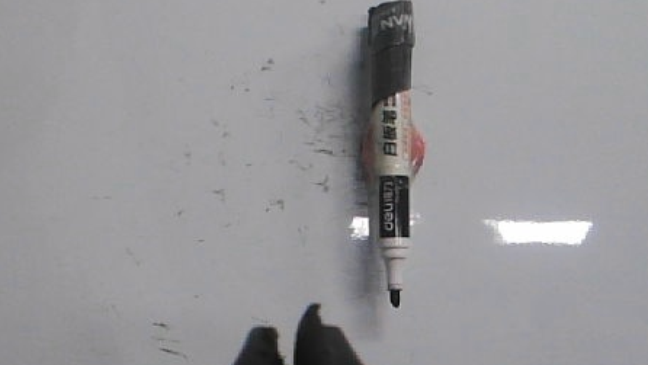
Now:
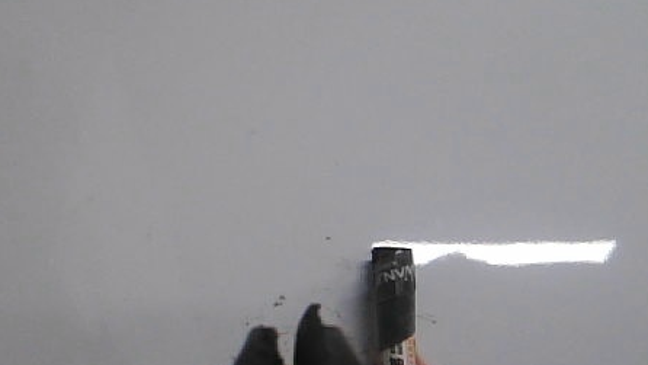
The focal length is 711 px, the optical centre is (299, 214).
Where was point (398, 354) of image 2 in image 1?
[392, 106]
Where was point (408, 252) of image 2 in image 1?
[409, 4]
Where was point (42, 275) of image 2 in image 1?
[15, 27]
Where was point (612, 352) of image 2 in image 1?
[613, 128]
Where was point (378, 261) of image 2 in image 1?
[376, 14]
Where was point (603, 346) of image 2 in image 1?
[605, 121]
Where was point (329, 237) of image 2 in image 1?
[323, 1]
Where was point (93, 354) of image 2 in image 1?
[67, 112]
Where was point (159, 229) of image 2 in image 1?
out of view
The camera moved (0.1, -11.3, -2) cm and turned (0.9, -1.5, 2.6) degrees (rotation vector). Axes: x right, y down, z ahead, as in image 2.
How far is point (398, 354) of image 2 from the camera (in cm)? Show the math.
In image 1: (392, 106)
Lens distortion: small
With the camera's turn undone = (392, 106) rotated by (-0.9, 1.5, -2.6) degrees = (406, 112)
Disparity in y = 112 - 354 = -242 px
Pixels from centre = 112 - 214 = -102 px
Depth = (focal length * move down - pixels from centre * move ahead) / disparity = (711 * (-11.3) - (-102) * (-2)) / (-242) = (-8034.3 - 204) / (-242) = -8238.3 / (-242) = 34.0 cm
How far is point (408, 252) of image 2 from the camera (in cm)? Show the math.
In image 1: (409, 4)
Lens distortion: small
With the camera's turn undone = (409, 4) rotated by (-0.9, 1.5, -2.6) degrees = (418, 10)
Disparity in y = 10 - 252 = -242 px
Pixels from centre = 10 - 214 = -204 px
Depth = (focal length * move down - pixels from centre * move ahead) / disparity = (711 * (-11.3) - (-204) * (-2)) / (-242) = (-8034.3 - 408) / (-242) = -8442.3 / (-242) = 34.9 cm
